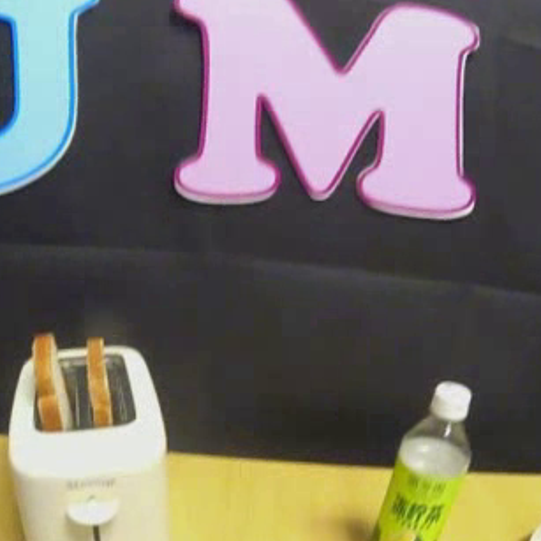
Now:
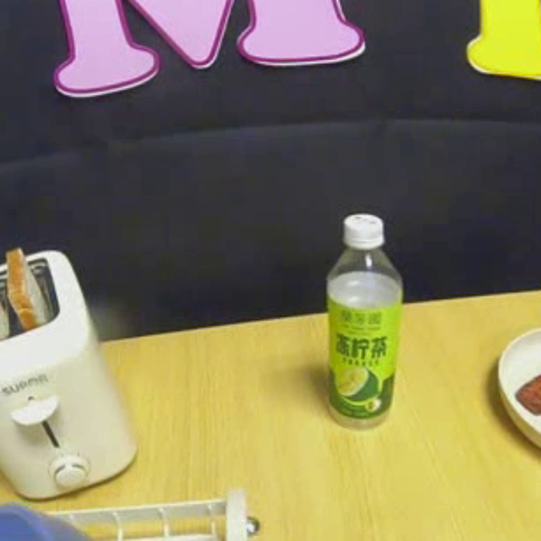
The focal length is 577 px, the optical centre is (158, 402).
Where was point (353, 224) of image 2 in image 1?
[442, 393]
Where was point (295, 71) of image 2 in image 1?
[402, 220]
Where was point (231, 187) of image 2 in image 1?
[314, 321]
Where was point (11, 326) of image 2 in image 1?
[82, 418]
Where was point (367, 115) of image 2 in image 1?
[456, 277]
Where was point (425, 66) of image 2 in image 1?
[521, 235]
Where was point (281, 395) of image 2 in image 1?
[319, 540]
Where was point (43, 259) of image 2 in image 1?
[119, 355]
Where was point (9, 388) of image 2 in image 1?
[73, 483]
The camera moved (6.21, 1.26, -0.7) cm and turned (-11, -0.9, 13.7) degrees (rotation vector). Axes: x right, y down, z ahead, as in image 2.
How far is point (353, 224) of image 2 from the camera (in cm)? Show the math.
Match in image 1: (442, 393)
Lens distortion: too large to triangulate
Estimated depth ~ 39.3 cm
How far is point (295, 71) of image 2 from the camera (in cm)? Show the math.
Match in image 1: (402, 220)
Lens distortion: too large to triangulate
Estimated depth ~ 51.9 cm
